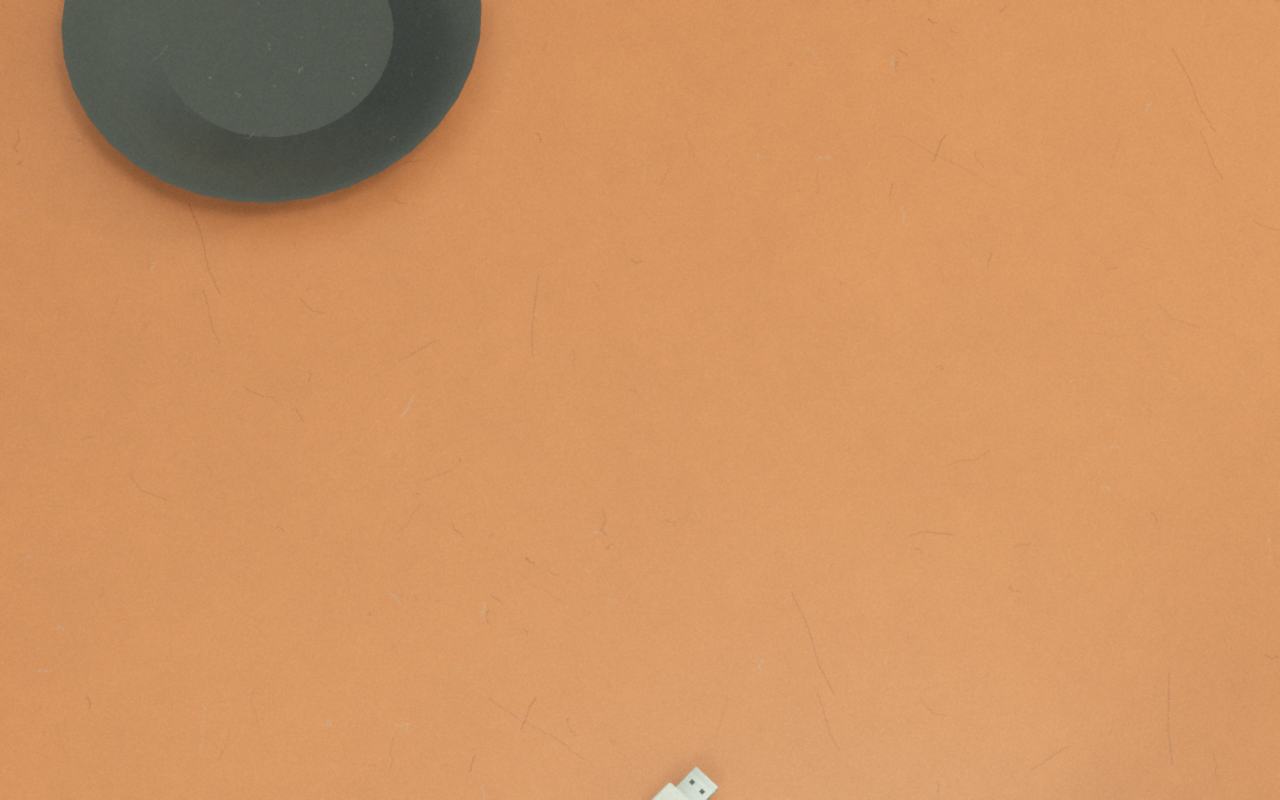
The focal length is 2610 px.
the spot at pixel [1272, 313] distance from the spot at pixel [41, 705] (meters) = 0.526
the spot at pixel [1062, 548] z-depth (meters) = 1.047
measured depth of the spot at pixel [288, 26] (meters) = 1.132
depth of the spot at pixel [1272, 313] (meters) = 1.089
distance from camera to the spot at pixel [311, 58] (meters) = 1.126
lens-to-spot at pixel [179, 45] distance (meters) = 1.127
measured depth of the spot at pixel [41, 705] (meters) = 1.016
